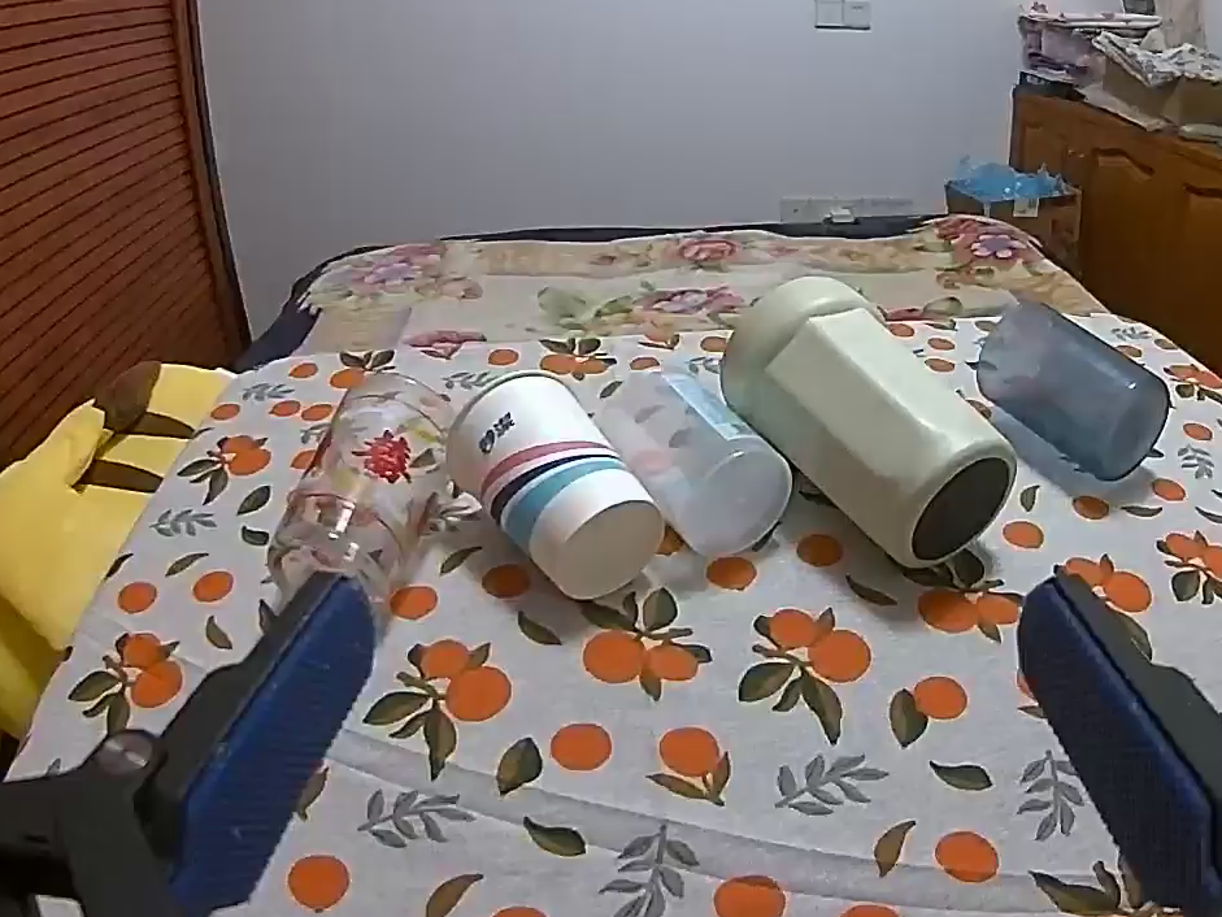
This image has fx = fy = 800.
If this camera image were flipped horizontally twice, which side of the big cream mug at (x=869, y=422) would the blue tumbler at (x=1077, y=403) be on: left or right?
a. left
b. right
b
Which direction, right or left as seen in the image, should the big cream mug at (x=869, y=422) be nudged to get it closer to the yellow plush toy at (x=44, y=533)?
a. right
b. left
b
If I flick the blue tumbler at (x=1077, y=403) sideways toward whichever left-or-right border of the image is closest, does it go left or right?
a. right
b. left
a
